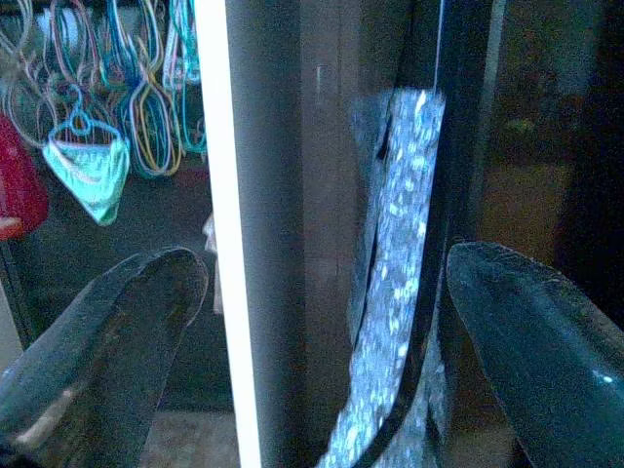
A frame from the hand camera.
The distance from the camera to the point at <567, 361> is 6.0 centimetres.
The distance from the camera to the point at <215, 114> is 22.2 centimetres.
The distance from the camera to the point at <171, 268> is 7.5 centimetres.
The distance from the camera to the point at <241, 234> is 23.9 centimetres.
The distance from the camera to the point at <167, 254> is 7.5 centimetres.
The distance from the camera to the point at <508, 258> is 8.1 centimetres.
